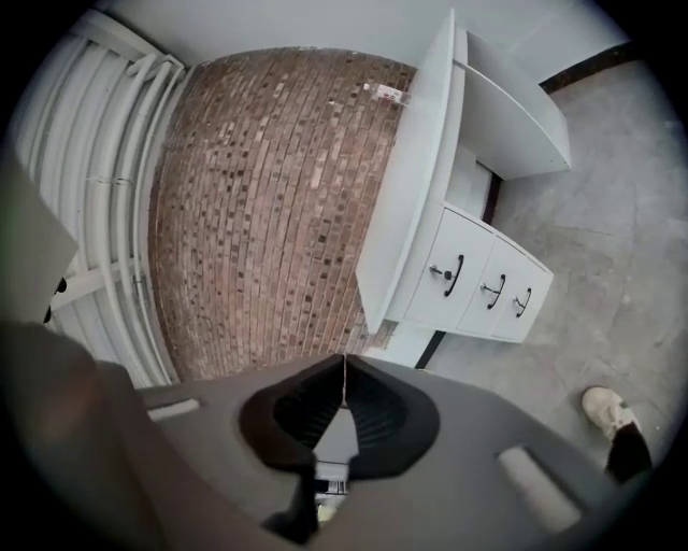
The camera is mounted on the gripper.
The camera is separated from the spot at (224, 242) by 36.5 in.
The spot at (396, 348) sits 43.7 in from the camera.
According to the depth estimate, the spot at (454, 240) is 14.5 in from the camera.
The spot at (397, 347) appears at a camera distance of 43.6 in.
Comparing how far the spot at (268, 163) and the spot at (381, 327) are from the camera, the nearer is the spot at (268, 163).
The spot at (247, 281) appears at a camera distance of 39.3 in.
